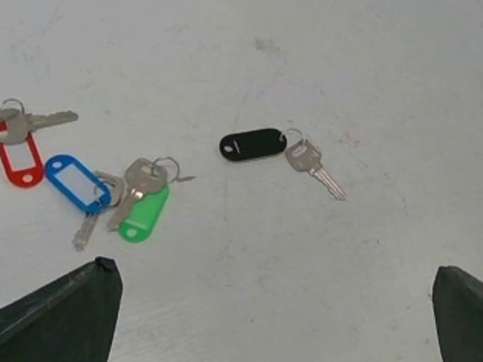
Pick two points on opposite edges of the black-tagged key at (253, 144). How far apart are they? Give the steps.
Physical span ≈ 4.8 cm
Edges: (219, 150), (286, 139)
Apparent span = sqrt((286 - 219)^2 + (150 - 139)^2) = 68 px
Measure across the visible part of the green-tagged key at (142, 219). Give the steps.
Physical span ≈ 4.4 cm
Edges: (127, 241), (166, 186)
Apparent span = sqrt((166 - 127)^2 + (241 - 186)^2) = 67 px
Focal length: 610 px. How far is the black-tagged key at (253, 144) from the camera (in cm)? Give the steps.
Distance from the camera = focal length * physical span / apparent span = 610 * 4.8 / 68 = 43.1 cm
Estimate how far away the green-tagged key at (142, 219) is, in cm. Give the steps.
Distance from the camera = focal length * physical span / apparent span = 610 * 4.4 / 67 = 40.1 cm
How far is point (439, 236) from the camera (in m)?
0.436
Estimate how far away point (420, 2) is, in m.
0.521
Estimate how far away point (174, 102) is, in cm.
42.1
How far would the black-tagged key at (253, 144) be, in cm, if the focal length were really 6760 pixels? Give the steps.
Distance from the camera = focal length * physical span / apparent span = 6760 * 4.8 / 68 = 477.2 cm
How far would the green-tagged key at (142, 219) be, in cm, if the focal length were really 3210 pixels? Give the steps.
Distance from the camera = focal length * physical span / apparent span = 3210 * 4.4 / 67 = 210.8 cm
